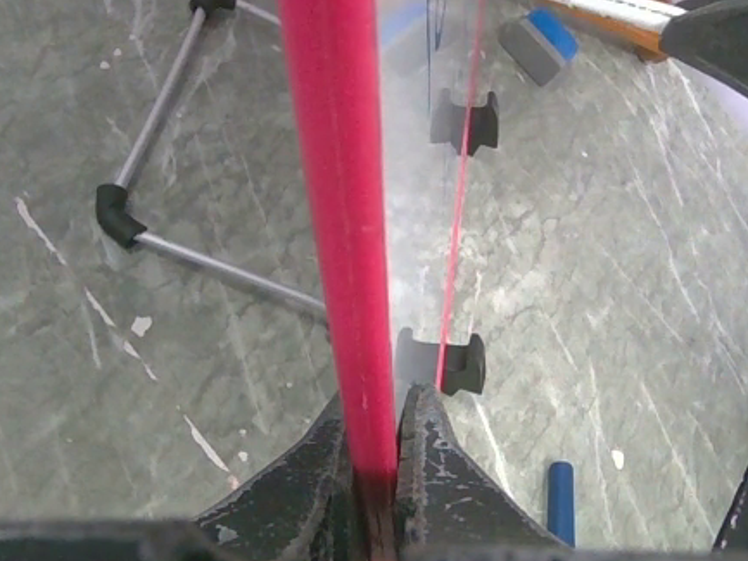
(1) To keep the blue-and-grey eraser in view, which half of the photo should you cover, the right or left?
1) right
2) left
Solution: 2)
(2) If the blue-and-grey eraser were pushed sideways toward the image's nearest edge, would it go right or left?
1) right
2) left
Solution: 1)
